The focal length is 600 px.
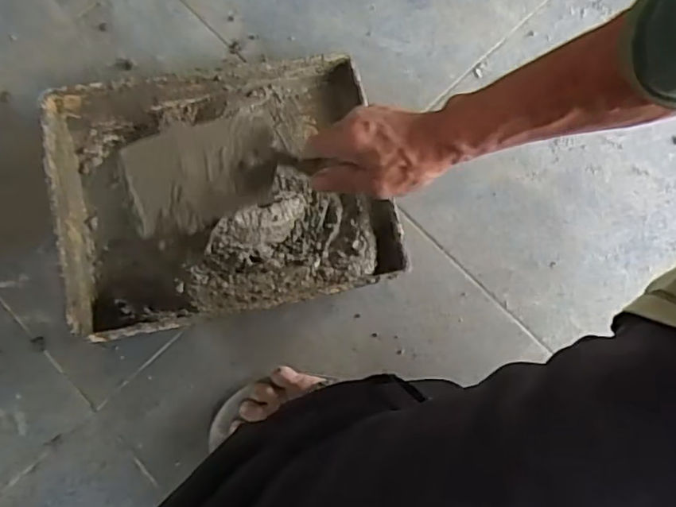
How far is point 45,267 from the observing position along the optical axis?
0.669 m

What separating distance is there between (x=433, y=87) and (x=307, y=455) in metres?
0.625

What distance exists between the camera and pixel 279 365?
2.126 ft

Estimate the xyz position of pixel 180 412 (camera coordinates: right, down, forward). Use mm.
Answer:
(-169, 170, 637)

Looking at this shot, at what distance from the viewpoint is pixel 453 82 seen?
29.47 inches

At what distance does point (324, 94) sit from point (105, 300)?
348 millimetres

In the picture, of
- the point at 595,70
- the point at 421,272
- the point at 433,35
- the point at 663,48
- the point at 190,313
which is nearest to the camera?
the point at 663,48

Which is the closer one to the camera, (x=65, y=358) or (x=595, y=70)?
(x=595, y=70)

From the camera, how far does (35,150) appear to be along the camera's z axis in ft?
2.329

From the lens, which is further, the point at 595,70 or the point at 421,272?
the point at 421,272

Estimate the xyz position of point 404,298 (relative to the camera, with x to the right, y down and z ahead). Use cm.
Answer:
(7.5, 5.1, 67.1)

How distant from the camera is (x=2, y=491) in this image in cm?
61.1

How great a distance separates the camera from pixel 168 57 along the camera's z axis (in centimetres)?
73.6

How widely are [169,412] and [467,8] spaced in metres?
0.612

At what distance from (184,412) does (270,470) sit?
480 millimetres

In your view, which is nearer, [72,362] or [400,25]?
[72,362]

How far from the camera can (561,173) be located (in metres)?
0.719

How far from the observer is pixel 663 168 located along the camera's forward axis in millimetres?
724

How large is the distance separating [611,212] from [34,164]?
2.247ft

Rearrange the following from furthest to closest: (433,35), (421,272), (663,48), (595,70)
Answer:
(433,35) → (421,272) → (595,70) → (663,48)

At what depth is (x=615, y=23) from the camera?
410mm

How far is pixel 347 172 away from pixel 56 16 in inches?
19.58

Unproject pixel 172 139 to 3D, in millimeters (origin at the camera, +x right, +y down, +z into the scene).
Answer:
(-135, -93, 484)
